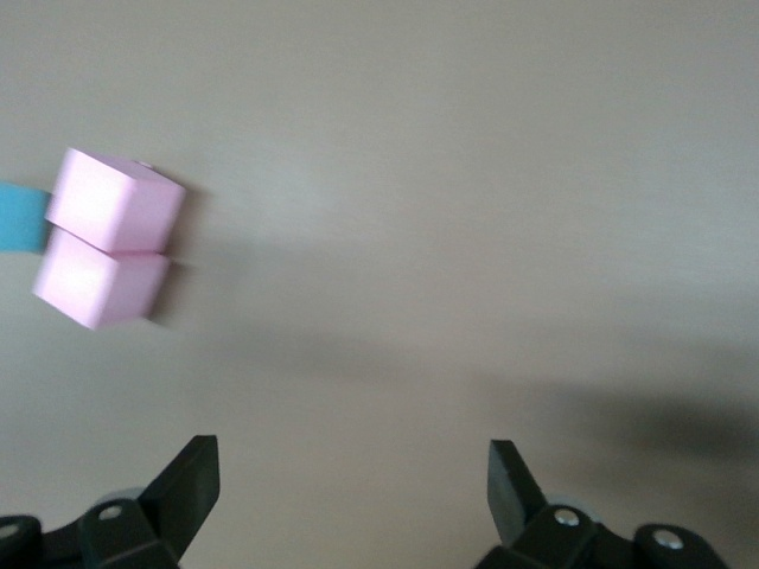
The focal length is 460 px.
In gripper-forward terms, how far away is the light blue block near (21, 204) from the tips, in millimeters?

272 millimeters.

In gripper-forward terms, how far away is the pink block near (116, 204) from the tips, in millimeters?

198 millimeters.

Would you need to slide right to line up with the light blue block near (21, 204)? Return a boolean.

False

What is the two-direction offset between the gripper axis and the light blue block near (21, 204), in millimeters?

Left by 328 millimeters, up by 118 millimeters.

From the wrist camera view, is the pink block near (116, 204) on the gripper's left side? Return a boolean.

True

